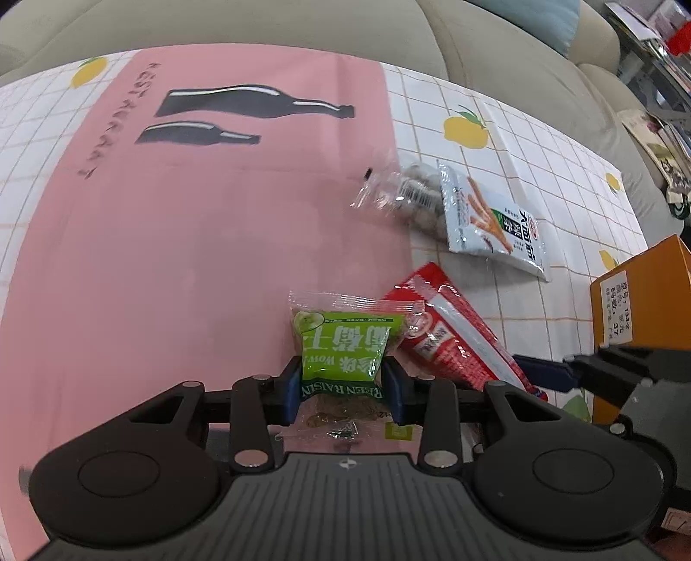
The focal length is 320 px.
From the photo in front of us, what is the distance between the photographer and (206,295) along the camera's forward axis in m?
0.168

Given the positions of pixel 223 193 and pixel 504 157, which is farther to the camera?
pixel 504 157

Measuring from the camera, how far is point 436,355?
6.78 inches

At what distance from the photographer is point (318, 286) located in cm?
18.7

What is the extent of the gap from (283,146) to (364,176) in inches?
2.53

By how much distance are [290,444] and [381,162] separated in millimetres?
205

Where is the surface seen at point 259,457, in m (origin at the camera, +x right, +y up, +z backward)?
(-0.019, -0.037, -0.061)

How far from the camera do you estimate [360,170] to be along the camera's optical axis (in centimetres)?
22.7

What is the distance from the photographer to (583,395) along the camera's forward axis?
209mm

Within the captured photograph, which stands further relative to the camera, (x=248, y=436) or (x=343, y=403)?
(x=343, y=403)

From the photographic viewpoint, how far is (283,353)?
16.8cm

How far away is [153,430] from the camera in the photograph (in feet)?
0.201

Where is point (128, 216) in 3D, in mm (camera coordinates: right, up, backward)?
(-143, 46, -170)

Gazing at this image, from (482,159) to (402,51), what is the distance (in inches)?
8.17

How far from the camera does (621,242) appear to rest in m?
0.317

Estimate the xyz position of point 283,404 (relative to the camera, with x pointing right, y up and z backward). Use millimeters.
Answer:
(-20, -36, -95)

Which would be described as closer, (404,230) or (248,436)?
(248,436)

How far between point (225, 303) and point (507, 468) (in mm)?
157

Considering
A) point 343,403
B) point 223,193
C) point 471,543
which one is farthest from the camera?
point 223,193

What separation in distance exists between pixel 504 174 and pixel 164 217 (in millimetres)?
295

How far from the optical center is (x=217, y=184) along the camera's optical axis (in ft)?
0.638

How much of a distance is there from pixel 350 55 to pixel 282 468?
384mm

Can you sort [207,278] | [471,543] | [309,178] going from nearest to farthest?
[471,543]
[207,278]
[309,178]
